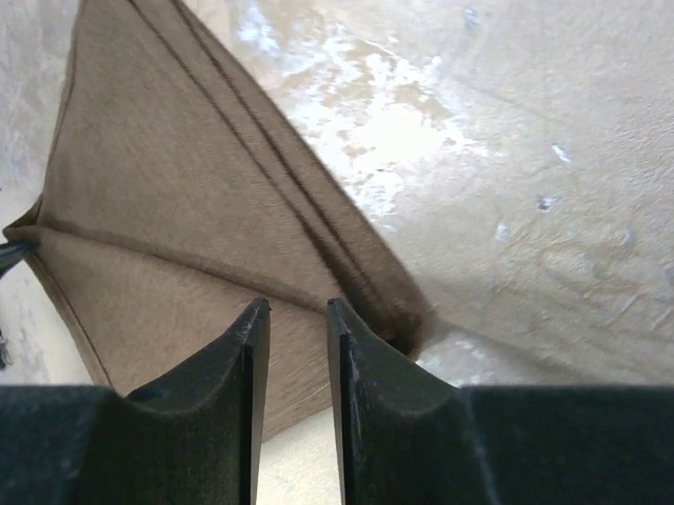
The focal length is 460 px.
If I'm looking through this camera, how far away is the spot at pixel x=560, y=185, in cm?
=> 12.4 cm or so.
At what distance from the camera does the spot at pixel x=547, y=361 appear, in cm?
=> The spot at pixel x=547, y=361 sits about 13.5 cm away.
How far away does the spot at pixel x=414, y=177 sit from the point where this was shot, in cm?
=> I'd say 14.9 cm.
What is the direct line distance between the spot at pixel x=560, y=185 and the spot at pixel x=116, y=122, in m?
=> They're about 0.233 m apart.
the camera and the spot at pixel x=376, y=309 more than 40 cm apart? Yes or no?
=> No.
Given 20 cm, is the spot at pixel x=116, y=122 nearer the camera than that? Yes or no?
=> No.
